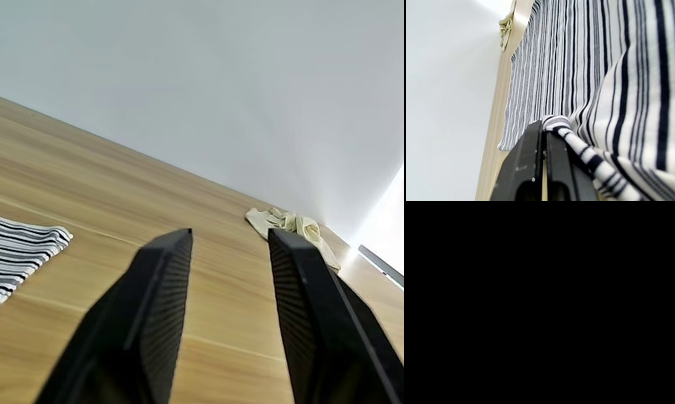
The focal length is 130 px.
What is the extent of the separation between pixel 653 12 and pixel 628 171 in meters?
0.097

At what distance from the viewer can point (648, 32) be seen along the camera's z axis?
0.080m

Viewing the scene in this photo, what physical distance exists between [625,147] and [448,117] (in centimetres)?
68.7

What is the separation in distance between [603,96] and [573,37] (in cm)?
9.9

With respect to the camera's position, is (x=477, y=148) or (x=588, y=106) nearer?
(x=588, y=106)

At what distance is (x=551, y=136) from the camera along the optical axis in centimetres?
7.2

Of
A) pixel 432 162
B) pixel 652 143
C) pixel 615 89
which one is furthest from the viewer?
pixel 432 162

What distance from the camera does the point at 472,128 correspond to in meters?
0.610

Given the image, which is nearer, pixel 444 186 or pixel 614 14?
pixel 614 14

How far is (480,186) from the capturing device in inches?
20.47

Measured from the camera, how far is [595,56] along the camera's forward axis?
117 millimetres

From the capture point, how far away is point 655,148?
0.202 feet

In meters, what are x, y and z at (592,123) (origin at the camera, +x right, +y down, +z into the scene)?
(0.033, 0.010, 0.087)

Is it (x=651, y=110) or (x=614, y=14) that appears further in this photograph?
(x=614, y=14)

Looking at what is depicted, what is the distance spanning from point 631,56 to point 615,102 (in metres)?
0.035

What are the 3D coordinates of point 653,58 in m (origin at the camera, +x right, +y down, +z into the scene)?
(0.066, -0.031, 0.076)

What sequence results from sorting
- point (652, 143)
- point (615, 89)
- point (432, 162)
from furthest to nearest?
point (432, 162) > point (615, 89) > point (652, 143)

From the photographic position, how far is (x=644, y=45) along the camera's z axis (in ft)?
0.267

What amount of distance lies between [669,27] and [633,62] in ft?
0.081

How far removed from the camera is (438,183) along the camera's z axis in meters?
0.492

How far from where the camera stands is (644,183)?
6.5 centimetres

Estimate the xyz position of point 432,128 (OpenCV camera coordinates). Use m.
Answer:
(-0.460, 0.080, 0.529)
